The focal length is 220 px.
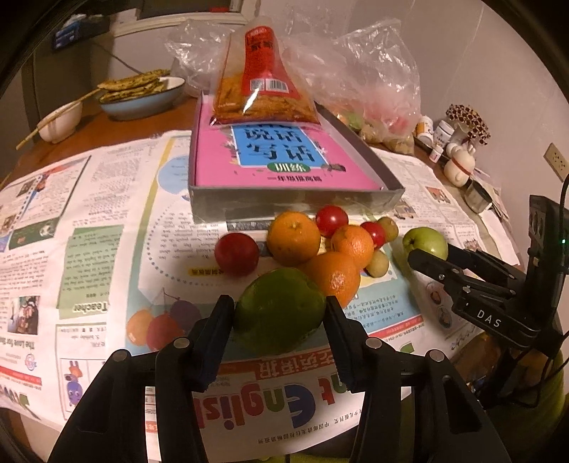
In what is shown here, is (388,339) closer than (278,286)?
No

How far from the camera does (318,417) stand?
0.352ft

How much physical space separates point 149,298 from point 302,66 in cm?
39.8

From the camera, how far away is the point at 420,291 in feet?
0.616

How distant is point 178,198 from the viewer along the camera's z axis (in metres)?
0.194

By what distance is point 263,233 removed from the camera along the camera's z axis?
0.190 m

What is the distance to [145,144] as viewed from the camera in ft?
0.795

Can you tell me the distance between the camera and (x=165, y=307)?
132 mm

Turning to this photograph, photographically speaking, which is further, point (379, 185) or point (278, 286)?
point (379, 185)

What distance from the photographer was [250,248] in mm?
148

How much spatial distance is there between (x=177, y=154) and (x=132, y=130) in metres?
0.140

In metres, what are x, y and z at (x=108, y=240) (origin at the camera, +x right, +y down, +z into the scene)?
(-0.149, -0.002, 0.147)

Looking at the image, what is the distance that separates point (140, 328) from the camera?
0.386 ft

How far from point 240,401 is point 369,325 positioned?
0.365 feet

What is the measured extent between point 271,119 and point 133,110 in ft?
0.809

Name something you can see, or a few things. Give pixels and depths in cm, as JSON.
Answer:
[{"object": "grey tray", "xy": [295, 205], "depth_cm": 19.2}, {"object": "blue bowl", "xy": [142, 100], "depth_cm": 25.3}, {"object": "pink book", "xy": [277, 160], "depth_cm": 24.6}, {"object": "snack bag", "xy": [263, 78], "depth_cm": 26.2}, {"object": "dark green fruit", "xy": [281, 310], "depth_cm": 9.5}]

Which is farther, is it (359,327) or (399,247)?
(399,247)

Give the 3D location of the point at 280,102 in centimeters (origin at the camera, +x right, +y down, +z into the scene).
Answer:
(0.1, -21.4, 28.5)
